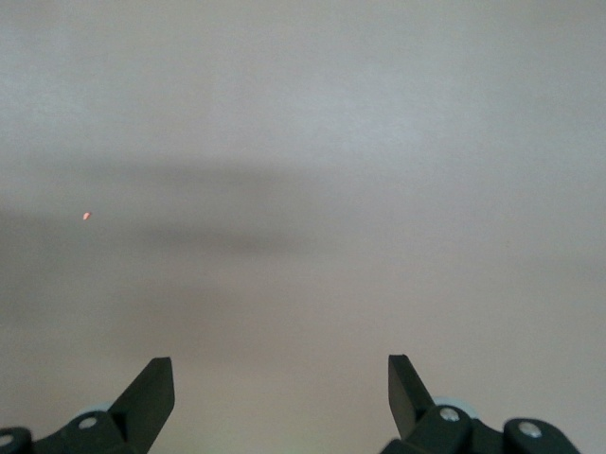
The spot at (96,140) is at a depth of 0.536 m.
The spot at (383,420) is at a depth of 0.645 m.
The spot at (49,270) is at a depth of 0.580 m.
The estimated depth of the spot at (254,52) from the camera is 0.509 m.
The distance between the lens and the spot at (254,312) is 0.597 m.
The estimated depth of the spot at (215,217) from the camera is 0.562 m.
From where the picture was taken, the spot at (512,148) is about 0.540 m away.
